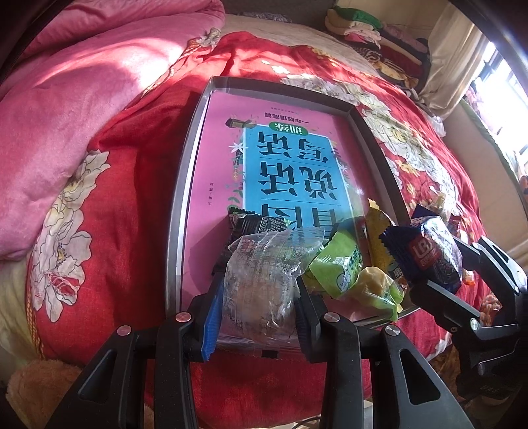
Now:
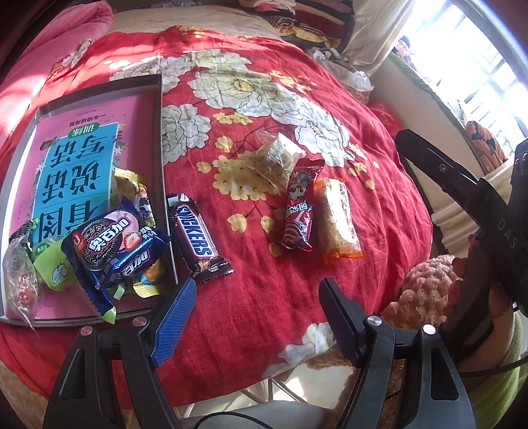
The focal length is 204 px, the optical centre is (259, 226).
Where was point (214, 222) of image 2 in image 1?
hidden
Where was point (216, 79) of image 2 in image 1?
[380, 122]
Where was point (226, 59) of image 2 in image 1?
[372, 100]
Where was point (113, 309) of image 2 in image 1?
[396, 312]
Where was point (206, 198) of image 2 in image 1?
hidden
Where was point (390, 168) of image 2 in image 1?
[477, 223]
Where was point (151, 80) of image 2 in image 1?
[341, 105]
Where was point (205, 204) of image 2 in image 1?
hidden
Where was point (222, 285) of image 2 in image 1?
hidden
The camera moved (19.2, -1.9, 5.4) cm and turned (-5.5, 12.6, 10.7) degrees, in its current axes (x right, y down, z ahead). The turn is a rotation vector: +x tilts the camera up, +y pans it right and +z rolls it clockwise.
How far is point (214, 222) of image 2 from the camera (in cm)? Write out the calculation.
Same point in image 1: hidden, so can't triangulate
Depth ~ 18.5 cm
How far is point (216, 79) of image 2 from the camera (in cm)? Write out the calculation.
Same point in image 1: (380, 122)
Lens distortion: too large to triangulate
Depth ~ 27.3 cm
